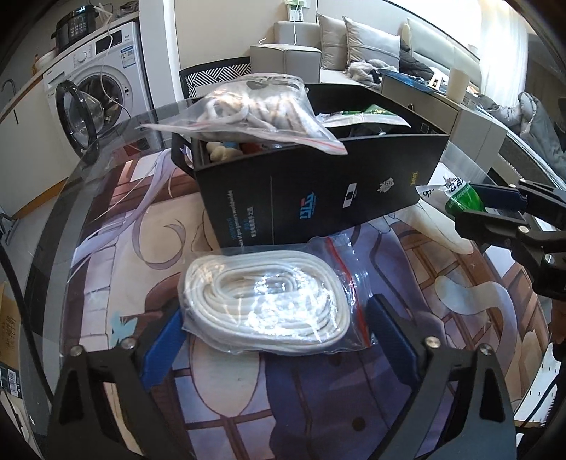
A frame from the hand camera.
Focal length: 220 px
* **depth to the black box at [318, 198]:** 114 millimeters.
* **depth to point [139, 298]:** 117 millimeters.
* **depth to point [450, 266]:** 132 millimeters.
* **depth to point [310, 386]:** 90 millimeters.
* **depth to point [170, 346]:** 76 millimeters.
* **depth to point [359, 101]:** 189 millimeters.
